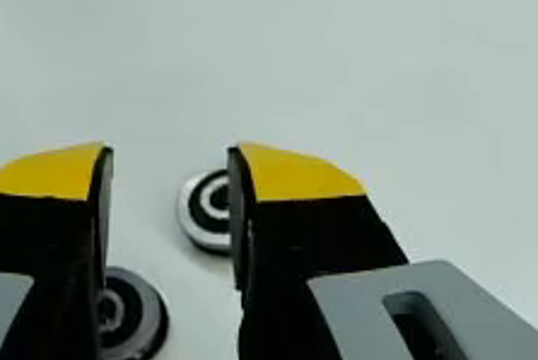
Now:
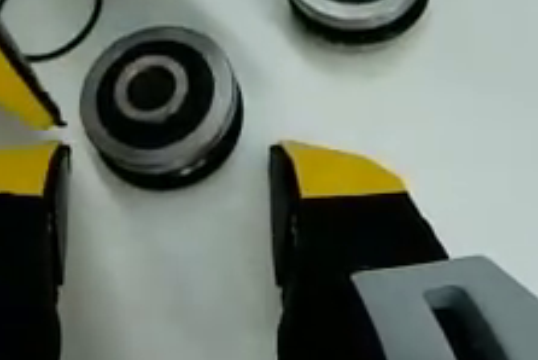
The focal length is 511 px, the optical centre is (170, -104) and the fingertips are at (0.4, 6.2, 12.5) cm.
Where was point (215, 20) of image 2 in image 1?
[136, 253]
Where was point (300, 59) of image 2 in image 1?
[201, 271]
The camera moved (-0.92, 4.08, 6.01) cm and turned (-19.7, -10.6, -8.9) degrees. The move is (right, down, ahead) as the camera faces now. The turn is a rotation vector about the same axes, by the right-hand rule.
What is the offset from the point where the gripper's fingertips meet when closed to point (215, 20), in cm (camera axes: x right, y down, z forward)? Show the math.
Same point in image 1: (136, 253)
Lens distortion: too large to triangulate
Estimated depth ≈ 15.3 cm
Right of the camera = (x − centre x) × depth / focal length = (215 − 170) × 15.3 / 511 = 1.3 cm
Down from the camera = (y − centre y) × depth / focal length = (20 − (-104)) × 15.3 / 511 = 3.7 cm
Offset = (right, down, depth) − fingertips = (1.3, 3.7, 15.3) − (0.4, 6.2, 12.5) = (0.9, -2.5, 2.8) cm
Between the fingers? no
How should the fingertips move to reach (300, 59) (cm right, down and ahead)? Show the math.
Same point in image 1: (201, 271)
Lens distortion: too large to triangulate
Estimated depth ≈ 13.6 cm
Right of the camera ≈ 3.7 cm
Down from the camera ≈ 4.6 cm
Offset = (right, down, depth) − fingertips = (3.7, 4.6, 13.6) − (0.4, 6.2, 12.5) = (3.3, -1.6, 1.1) cm
Between the fingers? maybe
